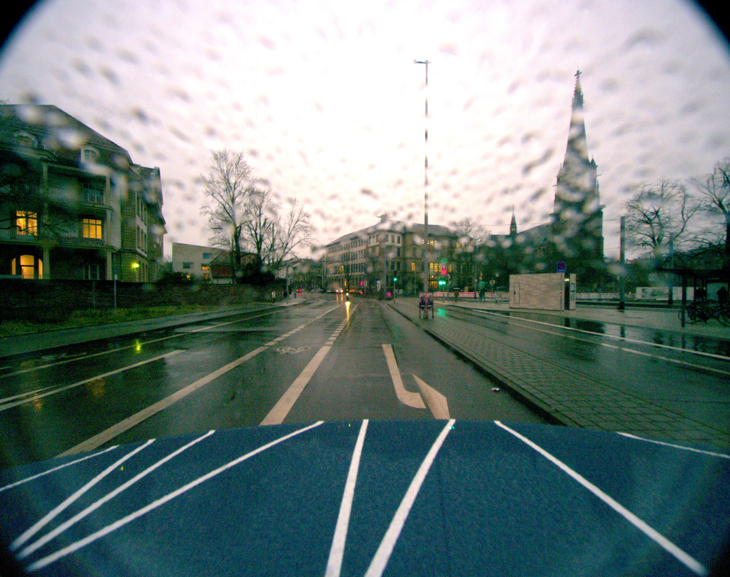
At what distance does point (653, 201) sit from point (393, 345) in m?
60.3

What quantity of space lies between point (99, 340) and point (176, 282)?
18388 mm

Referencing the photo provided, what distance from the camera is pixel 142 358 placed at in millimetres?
6914

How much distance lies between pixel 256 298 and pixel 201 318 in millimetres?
18370

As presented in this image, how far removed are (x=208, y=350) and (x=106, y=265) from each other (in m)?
34.4

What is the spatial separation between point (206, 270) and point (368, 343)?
8752 centimetres

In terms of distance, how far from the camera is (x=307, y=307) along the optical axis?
83.1 feet

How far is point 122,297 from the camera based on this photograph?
21.8 meters

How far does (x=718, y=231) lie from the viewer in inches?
1407

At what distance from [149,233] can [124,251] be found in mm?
12293

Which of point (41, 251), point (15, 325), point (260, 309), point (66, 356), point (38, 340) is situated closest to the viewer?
point (66, 356)

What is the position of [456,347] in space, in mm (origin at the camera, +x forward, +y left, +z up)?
(6731, -2358, -1480)

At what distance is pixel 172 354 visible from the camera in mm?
7303

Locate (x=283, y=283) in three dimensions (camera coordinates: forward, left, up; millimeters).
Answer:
(41045, 13230, 1294)

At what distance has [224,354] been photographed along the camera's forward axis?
709cm

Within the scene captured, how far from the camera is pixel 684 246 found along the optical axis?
132 ft

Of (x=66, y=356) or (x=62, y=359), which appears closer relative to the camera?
(x=62, y=359)

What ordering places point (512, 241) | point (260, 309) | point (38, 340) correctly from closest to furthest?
point (38, 340), point (260, 309), point (512, 241)

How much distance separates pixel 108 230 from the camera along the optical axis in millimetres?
28015

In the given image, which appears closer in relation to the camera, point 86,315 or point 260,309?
point 86,315

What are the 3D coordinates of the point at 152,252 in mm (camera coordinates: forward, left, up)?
(41169, 34384, 6314)

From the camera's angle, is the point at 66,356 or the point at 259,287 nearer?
the point at 66,356

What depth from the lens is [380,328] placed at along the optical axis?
432 inches
